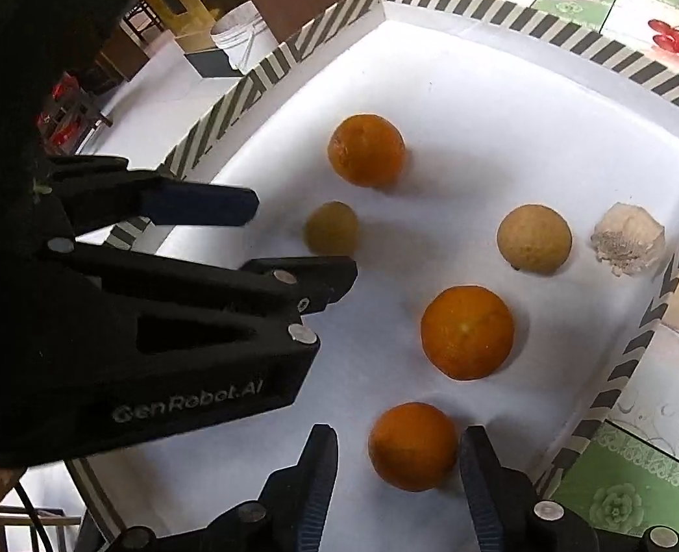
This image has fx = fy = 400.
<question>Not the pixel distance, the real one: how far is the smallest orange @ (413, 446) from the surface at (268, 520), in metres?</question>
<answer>0.059 m</answer>
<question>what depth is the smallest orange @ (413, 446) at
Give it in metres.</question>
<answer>0.115 m</answer>
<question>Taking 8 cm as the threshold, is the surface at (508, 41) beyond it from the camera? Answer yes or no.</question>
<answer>yes</answer>
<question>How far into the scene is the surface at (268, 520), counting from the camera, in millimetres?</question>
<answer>71 mm</answer>
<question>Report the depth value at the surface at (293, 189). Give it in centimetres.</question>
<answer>20.0 cm</answer>
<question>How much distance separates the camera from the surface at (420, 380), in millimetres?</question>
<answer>142 mm</answer>
